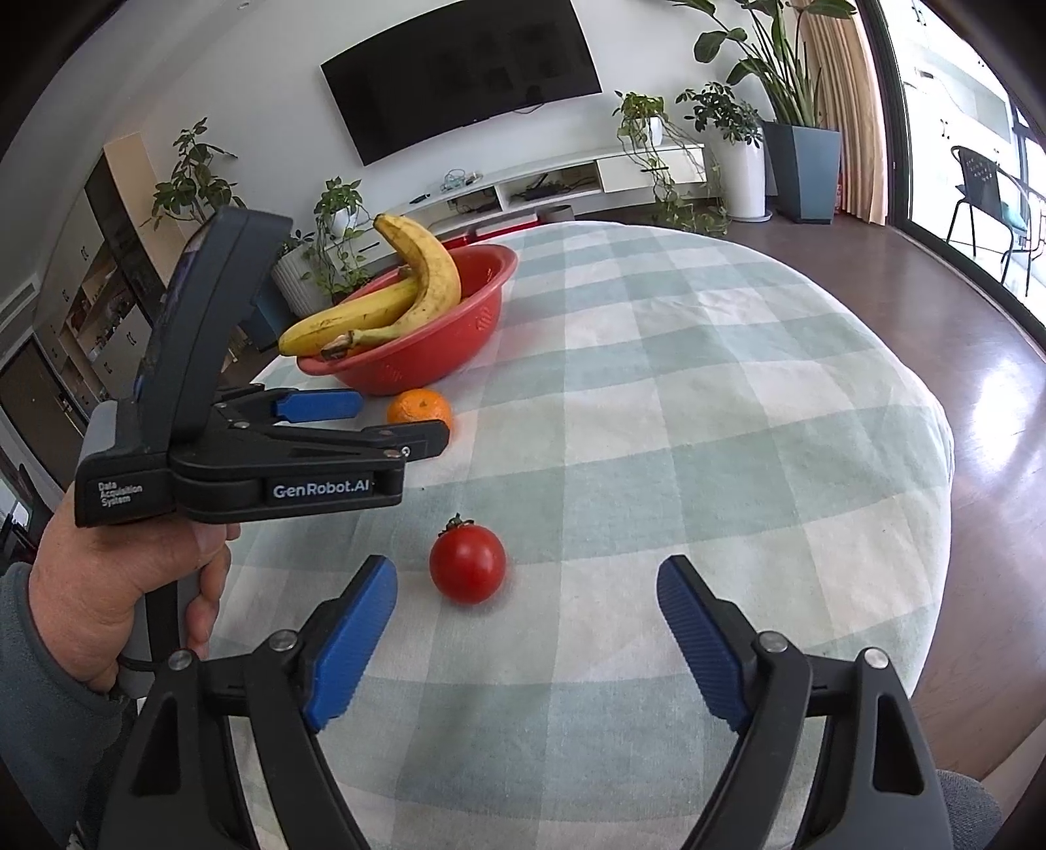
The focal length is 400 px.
(1) With one ping from a sonar on the camera, would it pick up the echo off the tomato at (466, 559) before the one off the banana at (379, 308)?
(a) yes
(b) no
Solution: (a) yes
(2) If a loop walks image rows from top to bottom, which of the tomato at (466, 559) or the banana does it hit last?
(a) the tomato
(b) the banana
Solution: (a) the tomato
(3) Does the tomato at (466, 559) miss out on being the more distant of it and the banana from the lens?
(a) no
(b) yes
Solution: (b) yes
(4) With scissors working down from the picture's top, which of the banana or the tomato at (466, 559) do they reach first?
(a) the tomato
(b) the banana
Solution: (b) the banana
